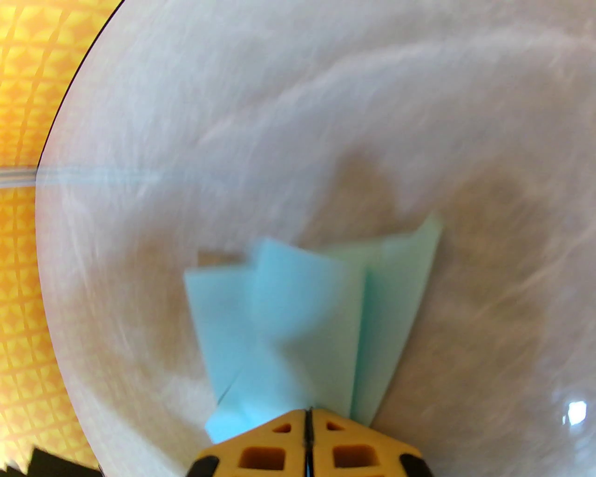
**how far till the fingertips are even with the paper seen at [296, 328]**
In the gripper's forward direction, the gap from the tips to the paper seen at [296, 328] measures 0.014m.

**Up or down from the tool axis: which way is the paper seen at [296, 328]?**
For pointing at the paper seen at [296, 328], the required vertical shift in gripper coordinates is up.

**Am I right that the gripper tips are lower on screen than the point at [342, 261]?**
Yes.

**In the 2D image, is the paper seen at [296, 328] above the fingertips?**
Yes.

